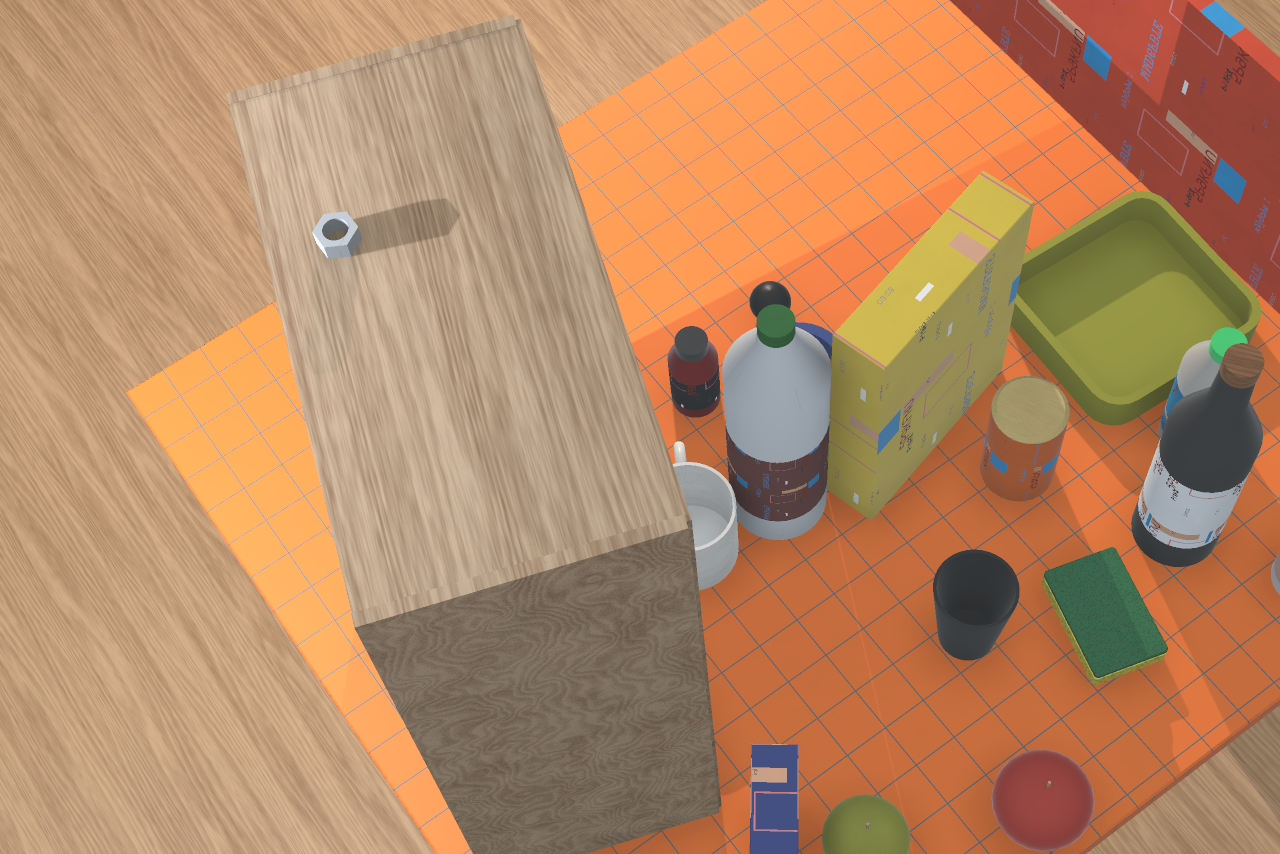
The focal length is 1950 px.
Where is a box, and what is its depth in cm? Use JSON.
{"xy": [924, 344], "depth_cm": 156.4}
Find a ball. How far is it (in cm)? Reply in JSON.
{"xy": [768, 296], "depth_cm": 183.3}
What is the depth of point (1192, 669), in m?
1.675
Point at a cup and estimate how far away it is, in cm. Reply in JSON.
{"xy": [973, 601], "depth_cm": 169.8}
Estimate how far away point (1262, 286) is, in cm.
205.7
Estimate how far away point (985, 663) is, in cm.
169.0
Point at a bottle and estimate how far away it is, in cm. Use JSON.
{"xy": [1201, 464], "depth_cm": 155.5}
